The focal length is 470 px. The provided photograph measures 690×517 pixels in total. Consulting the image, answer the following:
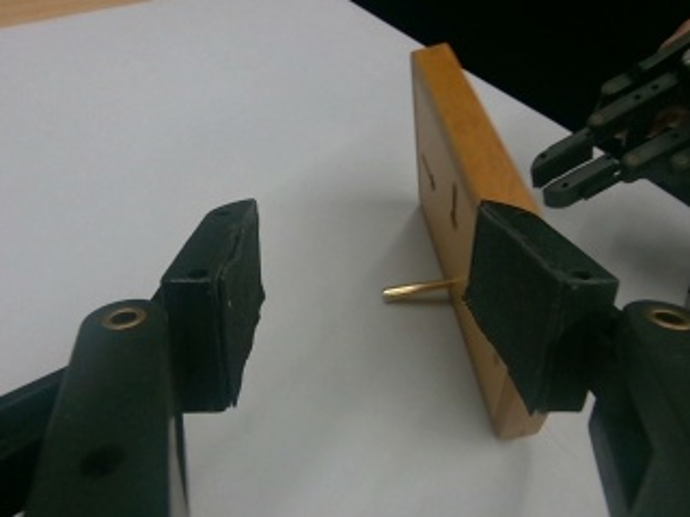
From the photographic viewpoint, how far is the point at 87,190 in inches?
10.51

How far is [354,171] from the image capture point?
1.138ft

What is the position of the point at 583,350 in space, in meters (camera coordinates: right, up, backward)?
(0.041, -0.016, -0.081)

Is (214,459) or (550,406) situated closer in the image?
(550,406)

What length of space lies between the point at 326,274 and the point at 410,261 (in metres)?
0.060

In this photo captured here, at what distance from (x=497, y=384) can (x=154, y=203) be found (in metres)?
0.213

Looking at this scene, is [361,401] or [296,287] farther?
[296,287]

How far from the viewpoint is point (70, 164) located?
10.86 inches

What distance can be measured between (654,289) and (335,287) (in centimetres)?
25.2

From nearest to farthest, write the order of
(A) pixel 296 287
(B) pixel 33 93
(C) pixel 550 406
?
(C) pixel 550 406, (A) pixel 296 287, (B) pixel 33 93

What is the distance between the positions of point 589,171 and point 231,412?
0.760ft

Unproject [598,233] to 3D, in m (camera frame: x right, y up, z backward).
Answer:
(0.205, 0.020, -0.382)

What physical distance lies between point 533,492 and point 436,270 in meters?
0.135

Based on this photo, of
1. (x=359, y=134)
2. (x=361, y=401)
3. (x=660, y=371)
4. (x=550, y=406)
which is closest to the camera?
(x=660, y=371)

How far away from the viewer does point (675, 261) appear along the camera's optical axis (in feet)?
1.270

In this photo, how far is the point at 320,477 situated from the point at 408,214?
0.190m

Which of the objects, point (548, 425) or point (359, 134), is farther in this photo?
point (359, 134)

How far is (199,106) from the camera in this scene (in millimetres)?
346

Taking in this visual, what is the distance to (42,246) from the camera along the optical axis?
0.236 metres

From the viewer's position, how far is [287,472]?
0.654 feet

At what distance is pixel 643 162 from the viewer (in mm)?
256

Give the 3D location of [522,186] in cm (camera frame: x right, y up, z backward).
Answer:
(6.6, 2.7, -17.6)

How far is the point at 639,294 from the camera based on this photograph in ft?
1.132
